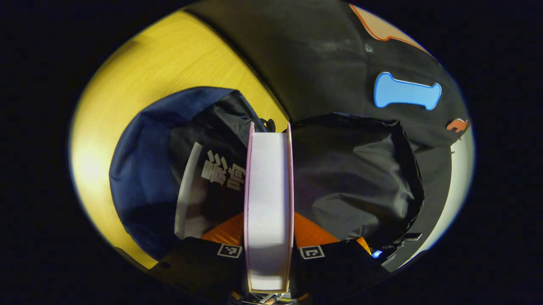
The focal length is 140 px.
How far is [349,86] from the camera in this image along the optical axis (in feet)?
0.895

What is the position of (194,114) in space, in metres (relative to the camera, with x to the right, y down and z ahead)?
(-0.092, -0.055, 0.138)

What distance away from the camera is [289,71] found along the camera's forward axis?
29.1 centimetres

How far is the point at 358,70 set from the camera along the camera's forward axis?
0.687ft

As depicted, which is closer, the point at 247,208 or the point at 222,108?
the point at 247,208

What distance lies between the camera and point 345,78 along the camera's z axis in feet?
0.826

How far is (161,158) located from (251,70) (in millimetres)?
333

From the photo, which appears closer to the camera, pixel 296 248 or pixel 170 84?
pixel 296 248

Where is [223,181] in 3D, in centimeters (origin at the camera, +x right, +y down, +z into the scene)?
(-7.9, 4.9, 20.8)

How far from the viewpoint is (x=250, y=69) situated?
0.995ft

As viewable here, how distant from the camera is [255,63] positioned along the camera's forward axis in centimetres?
28.3

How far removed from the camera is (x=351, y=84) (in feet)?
0.863

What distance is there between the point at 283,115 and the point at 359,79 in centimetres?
32.8

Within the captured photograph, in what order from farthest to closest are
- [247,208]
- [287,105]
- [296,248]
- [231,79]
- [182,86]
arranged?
[287,105]
[231,79]
[182,86]
[247,208]
[296,248]

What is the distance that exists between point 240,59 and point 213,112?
22.5 cm

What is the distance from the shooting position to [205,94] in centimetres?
12.7

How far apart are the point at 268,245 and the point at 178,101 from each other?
175 mm

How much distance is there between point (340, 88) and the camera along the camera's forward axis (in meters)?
0.292

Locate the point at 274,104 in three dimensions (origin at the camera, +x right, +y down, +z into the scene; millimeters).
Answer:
(8, -195, 437)

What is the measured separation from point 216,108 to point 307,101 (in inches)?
12.46

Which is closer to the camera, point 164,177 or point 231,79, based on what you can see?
point 164,177

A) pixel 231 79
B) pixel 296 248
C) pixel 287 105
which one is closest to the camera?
pixel 296 248

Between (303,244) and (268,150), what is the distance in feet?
0.307
